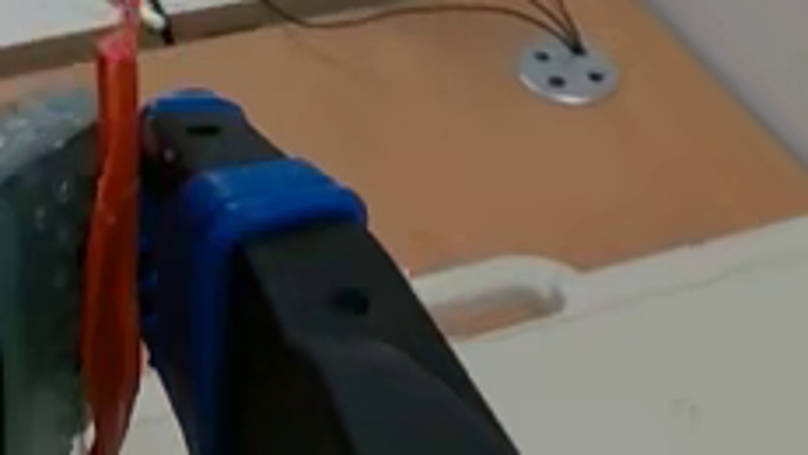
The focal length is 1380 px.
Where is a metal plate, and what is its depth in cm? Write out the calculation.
Location: (578, 82)
Edges: (519, 60), (617, 87)
Size in pixels = √((617 - 519)² + (87 - 60)²) = 102 px
True size ≈ 7.3 cm
Distance from the camera = focal length · true size / size in pixels = 1380 · 7.3 / 102 = 98.8 cm
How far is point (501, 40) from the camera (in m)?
1.034
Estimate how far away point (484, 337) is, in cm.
52.2
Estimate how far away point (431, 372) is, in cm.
8.5
